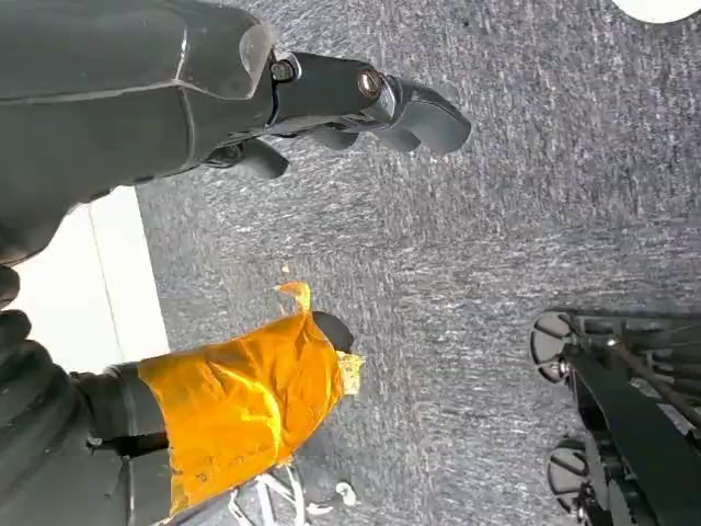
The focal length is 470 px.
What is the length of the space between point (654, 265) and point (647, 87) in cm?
17.9

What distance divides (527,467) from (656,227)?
1.154 ft

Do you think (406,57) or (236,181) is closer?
(406,57)

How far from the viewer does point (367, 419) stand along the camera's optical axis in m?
0.801

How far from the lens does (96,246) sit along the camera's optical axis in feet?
3.864

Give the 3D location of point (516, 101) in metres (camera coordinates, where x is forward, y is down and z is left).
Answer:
(0.542, -0.187, -0.192)

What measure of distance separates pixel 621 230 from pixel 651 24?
0.659ft

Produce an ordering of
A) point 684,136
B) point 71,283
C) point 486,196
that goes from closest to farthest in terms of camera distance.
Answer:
point 684,136
point 486,196
point 71,283

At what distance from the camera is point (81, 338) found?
114.2 cm

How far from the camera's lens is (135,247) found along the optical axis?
1.223 m

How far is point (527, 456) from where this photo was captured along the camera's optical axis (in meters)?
0.620

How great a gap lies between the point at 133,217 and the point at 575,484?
3.733 feet

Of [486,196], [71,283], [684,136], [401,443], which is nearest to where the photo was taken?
[684,136]

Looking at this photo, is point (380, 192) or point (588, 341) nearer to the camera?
point (588, 341)

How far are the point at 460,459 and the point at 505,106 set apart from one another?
1.625ft

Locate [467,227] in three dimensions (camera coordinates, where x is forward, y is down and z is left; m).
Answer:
(0.613, -0.046, -0.152)

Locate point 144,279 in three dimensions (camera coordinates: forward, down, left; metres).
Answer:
(1.233, 0.045, 0.545)

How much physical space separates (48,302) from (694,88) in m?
1.254

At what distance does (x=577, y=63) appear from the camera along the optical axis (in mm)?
495

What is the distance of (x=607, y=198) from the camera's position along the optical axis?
1.639ft

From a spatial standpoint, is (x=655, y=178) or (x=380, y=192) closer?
(x=655, y=178)

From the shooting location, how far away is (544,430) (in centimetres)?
59.6

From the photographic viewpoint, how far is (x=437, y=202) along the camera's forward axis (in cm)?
63.4
